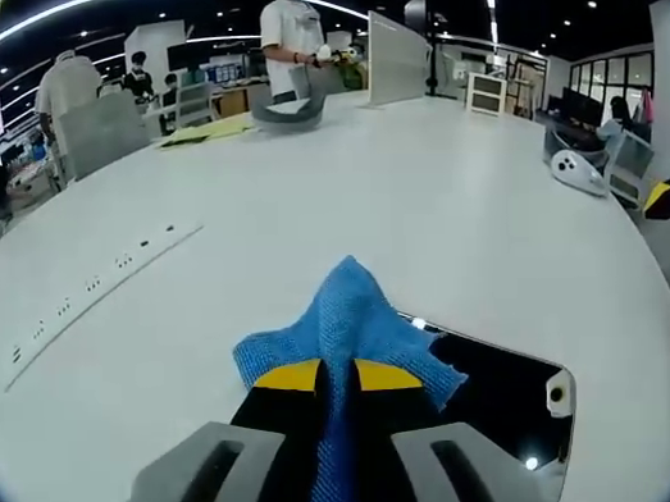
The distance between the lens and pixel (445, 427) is 2.3 inches.
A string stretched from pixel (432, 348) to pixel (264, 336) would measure 3.6 inches.
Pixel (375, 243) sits 8.9 inches from the camera.
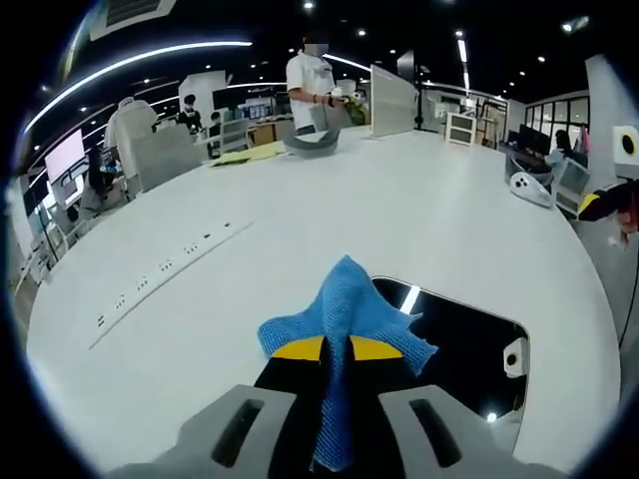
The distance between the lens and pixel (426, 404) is 1.9 inches.
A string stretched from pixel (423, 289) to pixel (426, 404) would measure 4.9 inches.
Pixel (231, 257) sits 8.5 inches from the camera.
